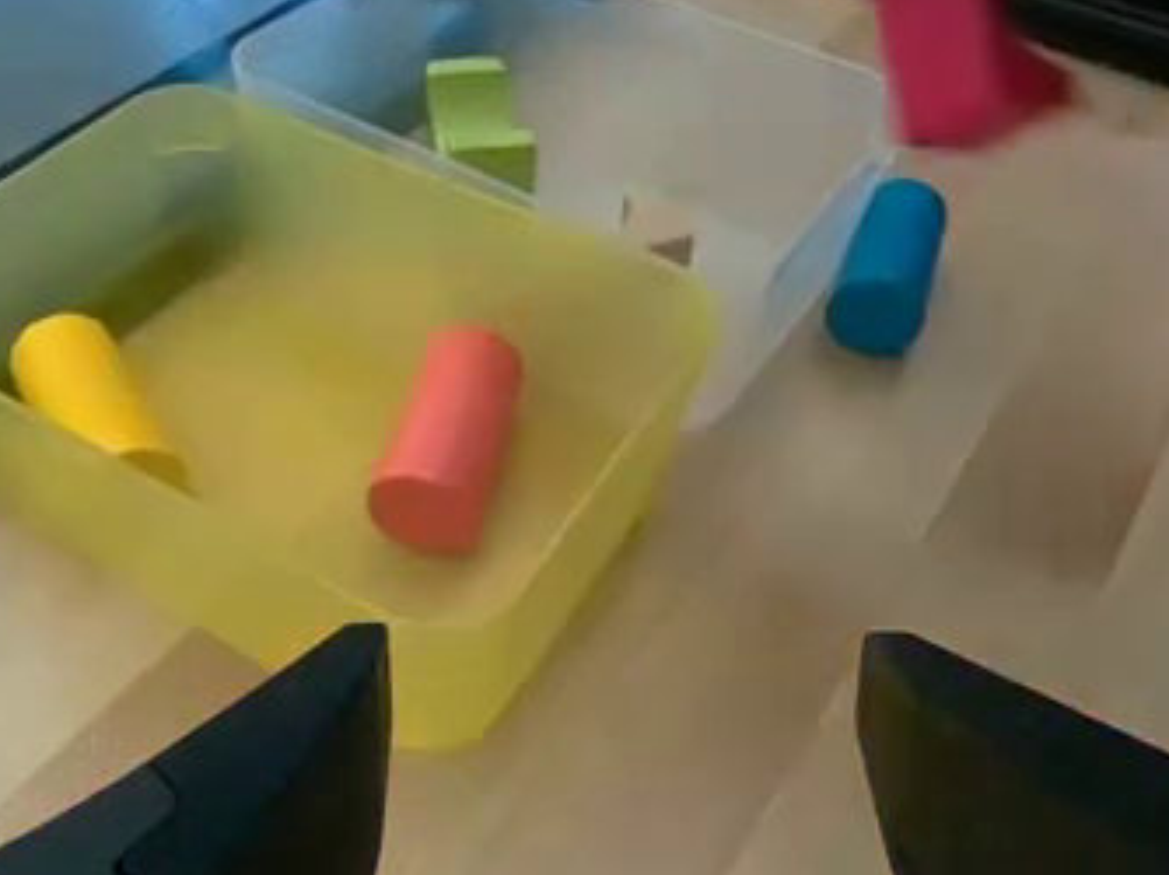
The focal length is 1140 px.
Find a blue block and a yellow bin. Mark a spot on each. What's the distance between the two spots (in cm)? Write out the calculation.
Blue block: at (883, 285), depth ≈ 34.9 cm
Yellow bin: at (267, 250), depth ≈ 36.0 cm
Offset in the image plane ≈ 19.2 cm
Depth offset = 36.0 - 34.9 = 1.1 cm
Distance = √(offset in the image plane² + depth offset²) = √(19.2² + 1.1²) = 19.2 cm
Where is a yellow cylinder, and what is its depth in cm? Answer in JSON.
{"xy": [68, 365], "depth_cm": 30.5}
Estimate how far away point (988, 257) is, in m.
0.40
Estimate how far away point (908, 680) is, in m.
0.09
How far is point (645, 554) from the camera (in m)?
0.31
